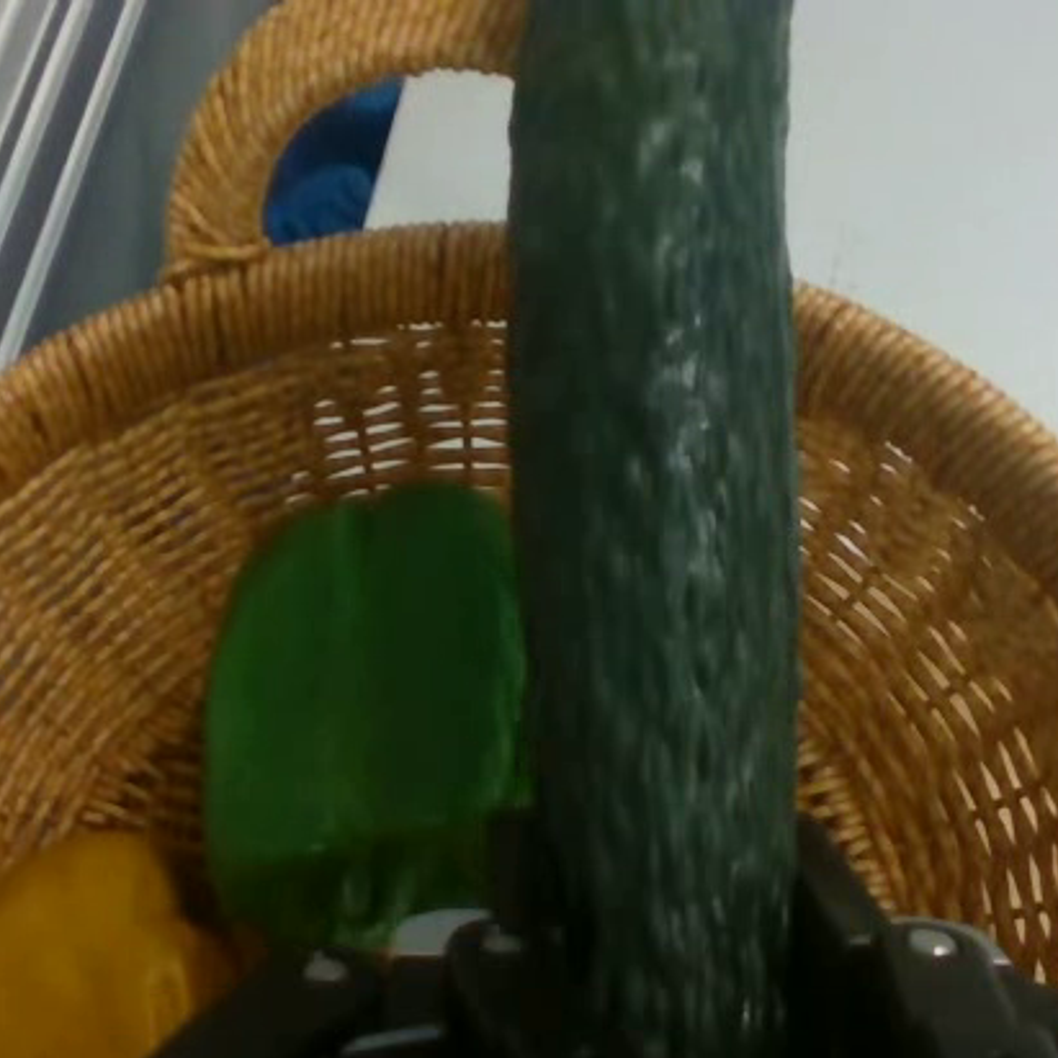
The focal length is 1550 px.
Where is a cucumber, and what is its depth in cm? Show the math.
Pixel: (649, 271)
Edge pixels: (518, 567), (796, 563)
Size in the image = sqrt((796 - 518)^2 + (567 - 563)^2) = 278 px
Real size ≈ 2.8 cm
Depth = focal length * real size / size in the image = 1550 * 2.8 / 278 = 15.6 cm
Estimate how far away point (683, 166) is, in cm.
14.3
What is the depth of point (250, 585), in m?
0.28
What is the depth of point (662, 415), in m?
0.14
